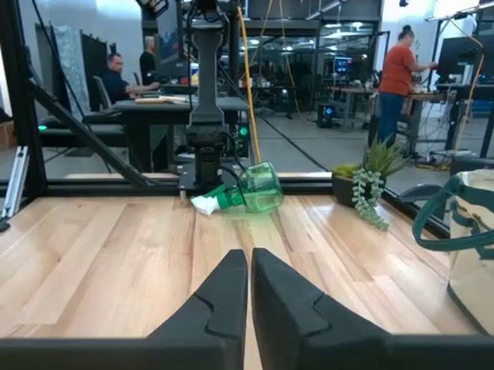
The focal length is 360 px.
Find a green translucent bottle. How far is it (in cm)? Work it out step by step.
Location: (256, 193)
Opposite edges: (218, 203), (278, 183)
Size in pixels = sqrt((278 - 218)^2 + (203 - 183)^2) = 63 px
Real size: about 12.0 cm
Depth = focal length * real size / size in pixels = 360 * 12.0 / 63 = 68.6 cm
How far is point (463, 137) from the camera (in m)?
4.80
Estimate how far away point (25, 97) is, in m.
0.69
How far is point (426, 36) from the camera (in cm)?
484.7
